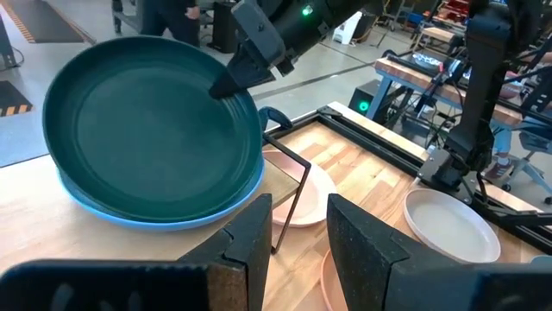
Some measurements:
Operator: Is the blue plate @ (157,225) inside 0.12 meters of the manipulator's finger tips? Write 1 for yes and 0 for no.
Robot: 0
